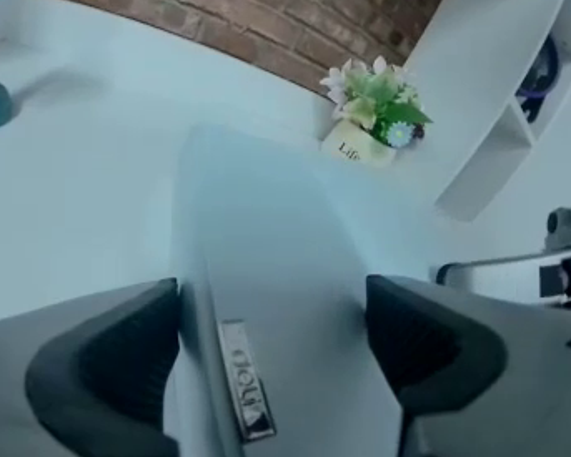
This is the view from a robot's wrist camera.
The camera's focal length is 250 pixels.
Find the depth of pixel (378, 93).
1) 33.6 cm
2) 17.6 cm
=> 1)
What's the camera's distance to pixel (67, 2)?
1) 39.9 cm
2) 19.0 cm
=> 2)
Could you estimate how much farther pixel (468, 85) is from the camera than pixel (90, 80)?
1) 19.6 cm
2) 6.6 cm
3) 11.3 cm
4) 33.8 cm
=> 2)
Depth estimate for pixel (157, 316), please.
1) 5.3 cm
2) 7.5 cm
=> 2)
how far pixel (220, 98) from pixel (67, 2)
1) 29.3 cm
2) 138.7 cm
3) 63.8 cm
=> 1)
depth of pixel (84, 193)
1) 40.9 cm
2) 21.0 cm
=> 2)
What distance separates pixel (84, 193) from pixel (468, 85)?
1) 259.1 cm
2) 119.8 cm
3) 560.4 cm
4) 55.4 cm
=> 4)
